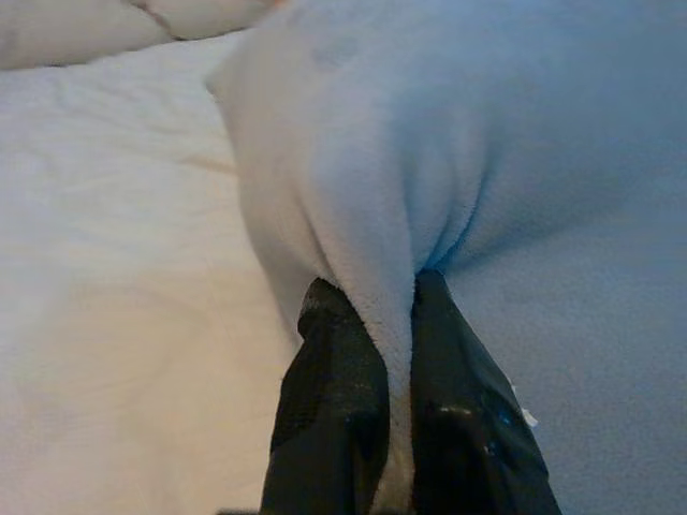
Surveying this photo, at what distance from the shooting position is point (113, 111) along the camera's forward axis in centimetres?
61.6

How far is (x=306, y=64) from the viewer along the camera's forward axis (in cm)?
14.4

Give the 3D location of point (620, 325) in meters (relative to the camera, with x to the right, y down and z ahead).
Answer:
(0.063, 0.016, 0.100)

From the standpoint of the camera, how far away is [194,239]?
1.303 ft

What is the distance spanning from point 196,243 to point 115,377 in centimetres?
14.0

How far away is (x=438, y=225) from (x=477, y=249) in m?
0.023

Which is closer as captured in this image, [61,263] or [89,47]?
[61,263]

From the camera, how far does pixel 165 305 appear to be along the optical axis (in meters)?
0.337

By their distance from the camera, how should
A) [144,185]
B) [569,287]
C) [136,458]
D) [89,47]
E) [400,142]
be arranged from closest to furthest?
1. [400,142]
2. [569,287]
3. [136,458]
4. [144,185]
5. [89,47]

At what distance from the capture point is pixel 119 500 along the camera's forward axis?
9.16 inches

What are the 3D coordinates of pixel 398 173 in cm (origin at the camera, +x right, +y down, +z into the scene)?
(1.0, -1.5, 8.0)

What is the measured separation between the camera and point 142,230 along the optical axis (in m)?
0.409

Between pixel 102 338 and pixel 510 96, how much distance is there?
0.315m

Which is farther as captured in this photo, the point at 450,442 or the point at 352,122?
the point at 352,122

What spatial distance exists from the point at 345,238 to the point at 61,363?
30.8 centimetres

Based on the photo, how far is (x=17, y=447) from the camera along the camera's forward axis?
10.04 inches

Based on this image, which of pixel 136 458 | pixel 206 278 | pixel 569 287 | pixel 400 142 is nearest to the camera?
pixel 400 142

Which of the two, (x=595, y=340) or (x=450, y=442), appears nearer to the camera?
(x=450, y=442)

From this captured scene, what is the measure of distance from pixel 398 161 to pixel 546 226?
1.96 inches

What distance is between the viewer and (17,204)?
0.446m

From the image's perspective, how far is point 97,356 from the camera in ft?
0.990

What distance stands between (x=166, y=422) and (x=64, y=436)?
2.34 inches

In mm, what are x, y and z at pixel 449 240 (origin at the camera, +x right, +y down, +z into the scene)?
(22, -4, 94)
